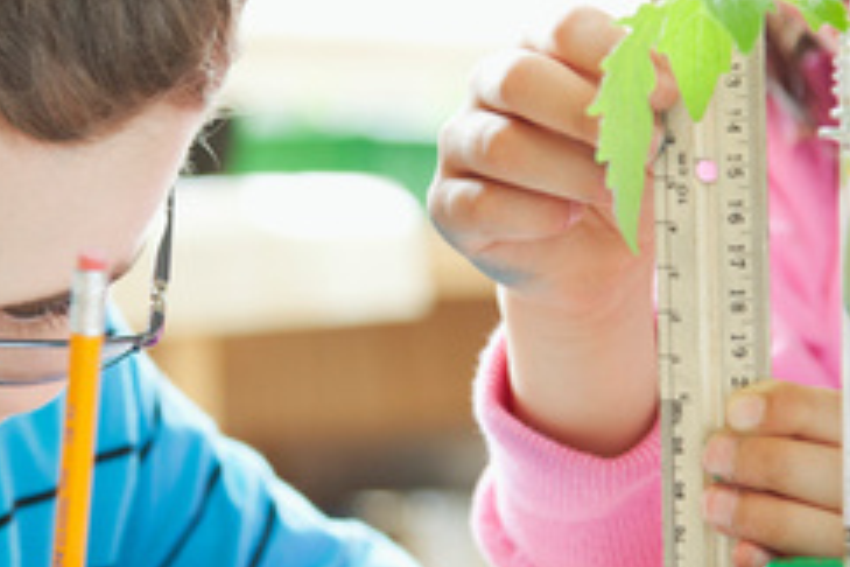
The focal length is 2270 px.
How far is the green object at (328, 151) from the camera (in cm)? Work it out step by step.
Opposite edges: (205, 141), (434, 169)
Actual size ≈ 37.4 cm
Size in the image = √((434 - 205)² + (169 - 141)²) = 231 px
Distance from the camera = focal length × actual size / size in the image = 2270 × 37.4 / 231 = 367.5 cm
